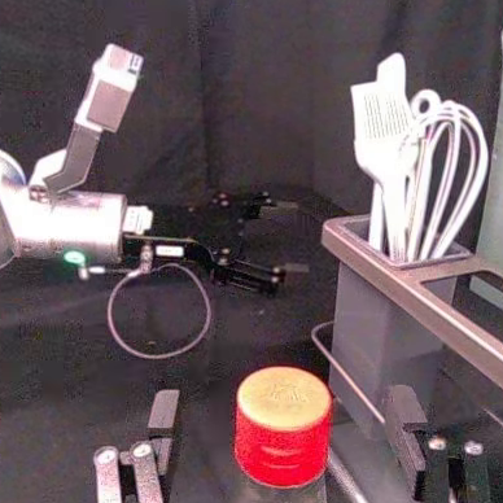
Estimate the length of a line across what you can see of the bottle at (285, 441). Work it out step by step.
Actual size ≈ 2.7 cm
Edges: (235, 439), (327, 443)
Size in the image = √((327 − 235)² + (443 − 439)²) = 92 px
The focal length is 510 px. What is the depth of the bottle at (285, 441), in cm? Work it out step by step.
Distance from the camera = focal length × actual size ÷ size in the image = 510 × 2.7 ÷ 92 = 15.0 cm
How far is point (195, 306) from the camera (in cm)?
50.6
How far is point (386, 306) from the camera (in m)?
0.272
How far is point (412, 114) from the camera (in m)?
0.282
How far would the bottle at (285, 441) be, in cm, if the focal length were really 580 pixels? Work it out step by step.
Distance from the camera = focal length × actual size ÷ size in the image = 580 × 2.7 ÷ 92 = 17.0 cm
